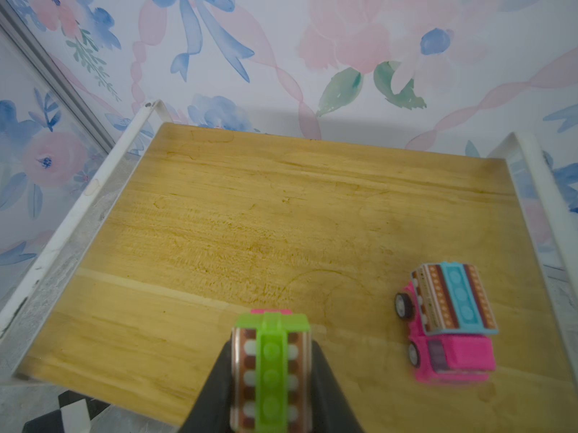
Let me know whether the surface at <503, 259> is farther from the camera than 10 cm. (yes/no)
yes

Please report the distance between the lens and the surface at <431, 61>.
The camera is 31 cm from the surface at <431, 61>.

Give an estimate of the distance between the surface at <137, 297> and the surface at <503, 259>.
23 cm

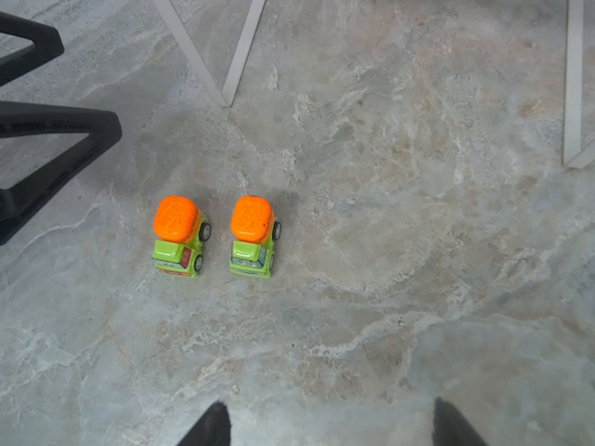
Let me know whether the surface at <434, 187> is farther from the camera than 40 cm. (yes/no)
no

Please report the distance between the lens and the surface at <377, 353>.
The camera is 22 cm from the surface at <377, 353>.

Give an estimate of the distance between the surface at <434, 187> and the surface at <458, 315>.
9 cm

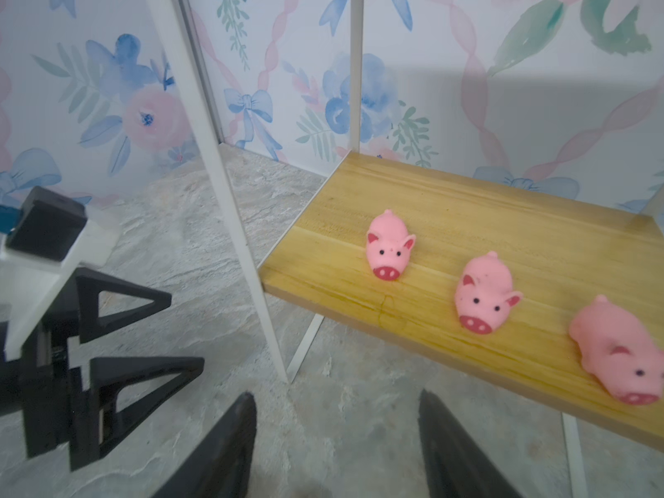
Let me know whether the surface at <308, 138> is farther from the camera than 30 cm. (yes/no)
yes

Please report the distance between the lens and the surface at <611, 62>.
The camera is 32 cm from the surface at <611, 62>.

Give an estimate of the distance between the surface at <80, 437> and the surface at <363, 462>.
22 cm

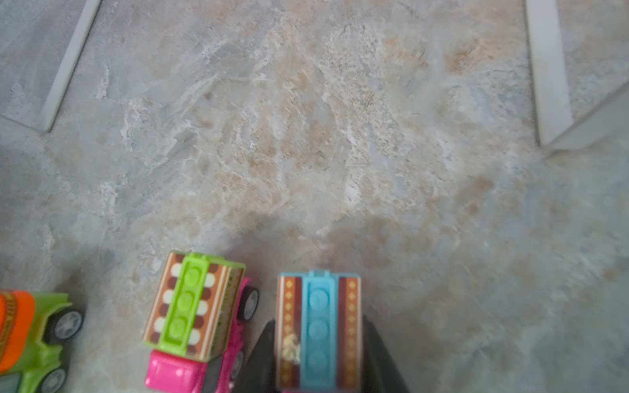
Let me know whether the surface at <467, 292> is farther from the camera than 20 cm. (yes/no)
no

Please report the distance between the lens and the surface at <502, 380>.
The camera is 9 cm from the surface at <502, 380>.

Give an estimate of the distance between the surface at <603, 201> and the surface at <467, 292>.
6 cm

